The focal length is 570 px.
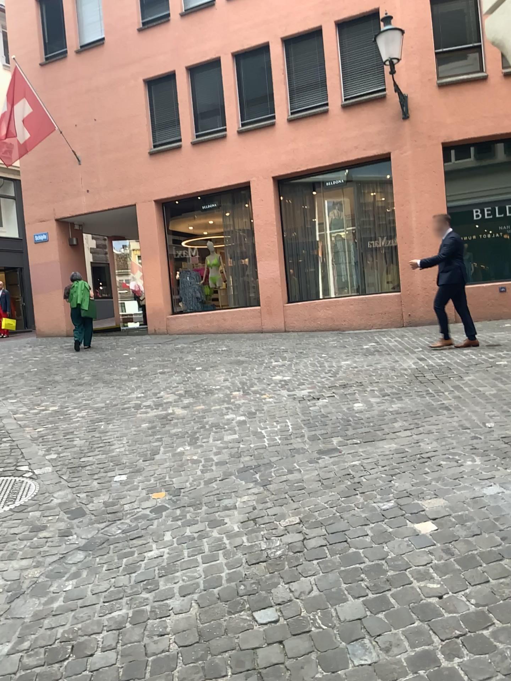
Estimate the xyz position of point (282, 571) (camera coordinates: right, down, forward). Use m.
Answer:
(0.12, 1.02, 2.41)

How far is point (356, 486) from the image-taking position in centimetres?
319

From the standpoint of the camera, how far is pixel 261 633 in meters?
2.06

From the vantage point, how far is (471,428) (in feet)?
13.2

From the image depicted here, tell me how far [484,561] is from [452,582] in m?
0.19

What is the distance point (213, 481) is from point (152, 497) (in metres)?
0.40

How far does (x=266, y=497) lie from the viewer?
325 centimetres

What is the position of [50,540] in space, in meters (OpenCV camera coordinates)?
(-1.11, 1.12, 3.08)

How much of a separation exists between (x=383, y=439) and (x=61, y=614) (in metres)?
2.45

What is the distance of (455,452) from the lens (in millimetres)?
3533

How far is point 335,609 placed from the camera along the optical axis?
212 centimetres

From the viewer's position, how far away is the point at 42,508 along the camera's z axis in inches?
138

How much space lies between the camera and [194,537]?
287cm

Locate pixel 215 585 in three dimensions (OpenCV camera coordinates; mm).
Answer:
(-164, 1069, 2402)

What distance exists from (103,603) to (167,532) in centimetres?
61

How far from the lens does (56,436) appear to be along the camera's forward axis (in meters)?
4.99
